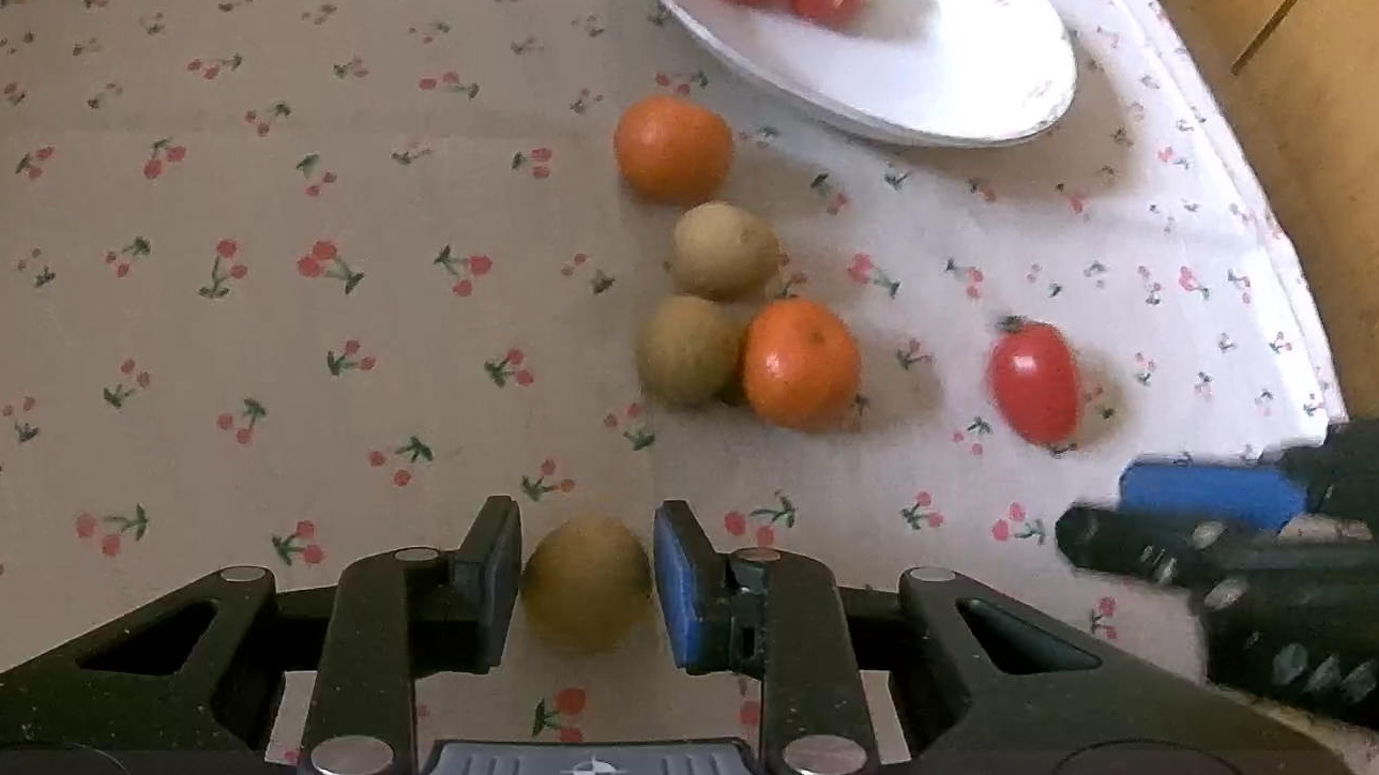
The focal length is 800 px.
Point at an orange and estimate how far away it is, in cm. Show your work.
Location: (669, 145)
Opposite edges: (614, 136), (729, 165)
Span in pixels = sqrt((729 - 614)^2 + (165 - 136)^2) = 119 px
Actual span: about 3.4 cm
Distance from the camera = focal length * actual span / span in pixels = 800 * 3.4 / 119 = 22.9 cm
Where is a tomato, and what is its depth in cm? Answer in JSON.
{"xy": [1032, 381], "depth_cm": 20.8}
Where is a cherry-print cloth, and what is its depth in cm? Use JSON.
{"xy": [253, 242], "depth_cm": 21.1}
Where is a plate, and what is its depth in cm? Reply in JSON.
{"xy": [960, 54], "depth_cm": 29.5}
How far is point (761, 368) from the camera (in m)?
0.20
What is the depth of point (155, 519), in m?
0.17
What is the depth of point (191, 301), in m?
0.20
